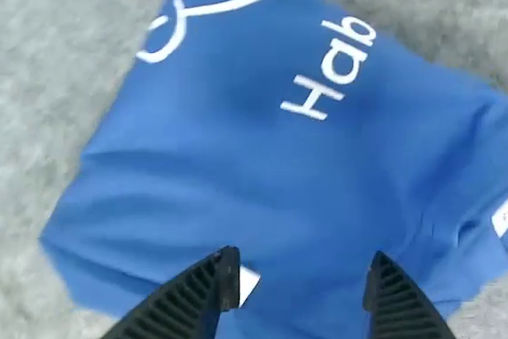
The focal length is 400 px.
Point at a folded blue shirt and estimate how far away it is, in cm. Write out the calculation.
Position in the image: (271, 159)
Edge pixels: (115, 103), (473, 295)
Size in pixels = √((473 − 115)² + (295 − 103)²) = 406 px
True size ≈ 17.3 cm
Distance = focal length × true size / size in pixels = 400 × 17.3 / 406 = 17.0 cm
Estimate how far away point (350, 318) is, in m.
0.18
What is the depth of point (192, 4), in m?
0.16
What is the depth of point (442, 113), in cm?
16.0
